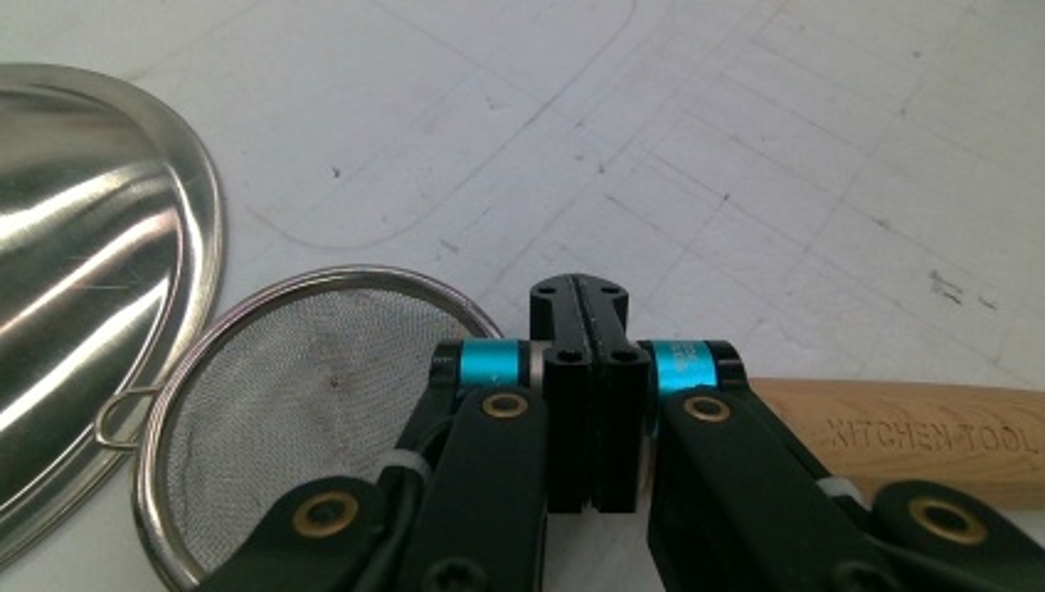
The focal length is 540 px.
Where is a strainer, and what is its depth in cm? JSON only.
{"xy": [309, 408], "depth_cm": 11.4}
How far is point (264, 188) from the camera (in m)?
0.139
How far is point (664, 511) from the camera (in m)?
0.069
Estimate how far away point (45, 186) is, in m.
0.133
